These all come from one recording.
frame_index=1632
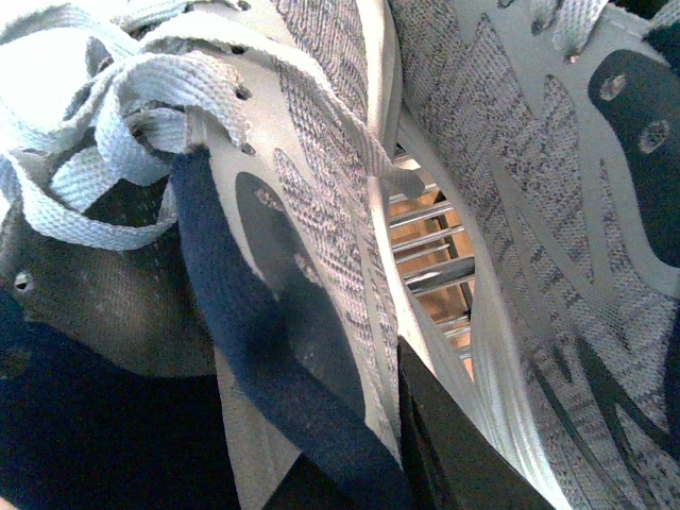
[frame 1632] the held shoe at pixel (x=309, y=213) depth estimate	7.1cm.
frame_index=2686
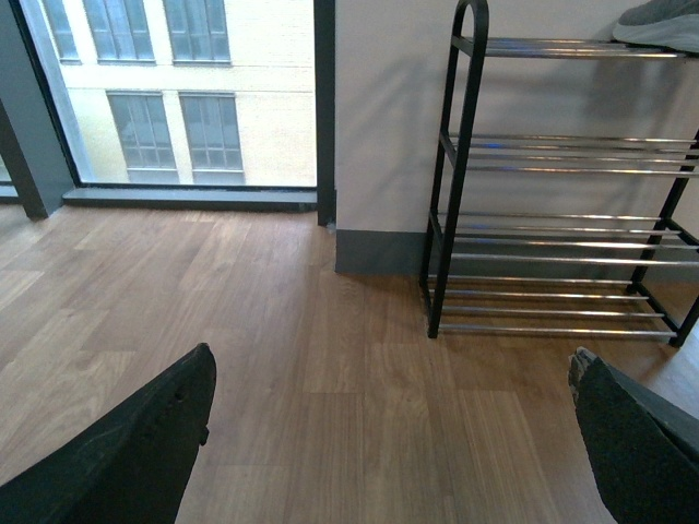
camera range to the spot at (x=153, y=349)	80.2cm.
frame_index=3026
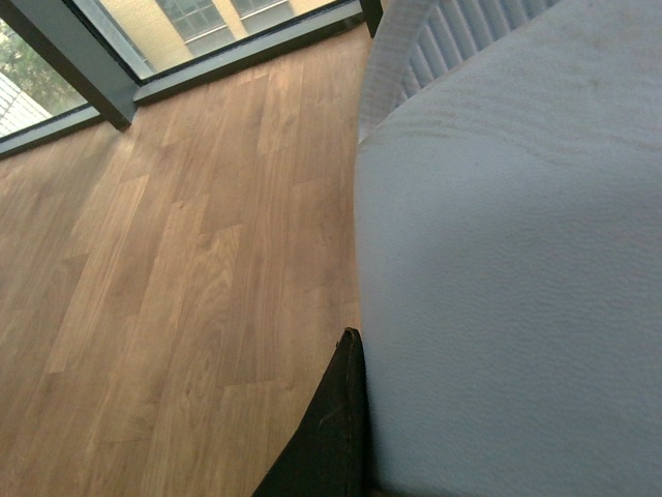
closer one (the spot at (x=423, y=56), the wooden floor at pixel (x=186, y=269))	The spot at (x=423, y=56).
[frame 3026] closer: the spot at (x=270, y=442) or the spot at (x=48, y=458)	The spot at (x=270, y=442).
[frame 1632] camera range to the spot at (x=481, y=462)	6.3cm.
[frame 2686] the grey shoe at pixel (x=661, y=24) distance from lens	59.9cm.
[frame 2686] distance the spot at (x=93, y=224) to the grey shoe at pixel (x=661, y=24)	132.4cm.
